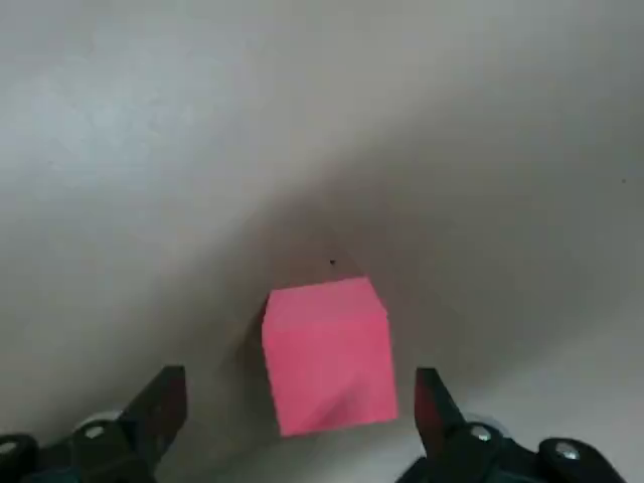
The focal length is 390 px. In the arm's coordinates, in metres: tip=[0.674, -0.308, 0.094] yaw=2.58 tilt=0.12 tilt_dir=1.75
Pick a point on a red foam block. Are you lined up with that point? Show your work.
Red foam block: pixel (329, 354)
Spot straight below the gripper: (302, 339)
Gap right in the image ≈ 0.013 m
Gap up in the image ≈ -0.009 m
Image right, in the arm's axes = (cos(yaw), sin(yaw)) = (cos(2.58), sin(2.58)) = (-0.846, 0.533)
Image up, in the arm's axes = (-sin(yaw), cos(yaw)) = (-0.533, -0.846)
Move = gap right · image right + gap up · image up = 0.013 · (-0.846, 0.533) + (-0.009) · (-0.533, -0.846) = (-0.006, 0.015) m
New position = tip + move = (0.674, -0.308) + (-0.006, 0.015) = (0.668, -0.293) m
Distance to move = √((-0.006)² + 0.015²) = 0.016 m
Lined up (within 0.02 m)? 0.016 < 0.02, so yes
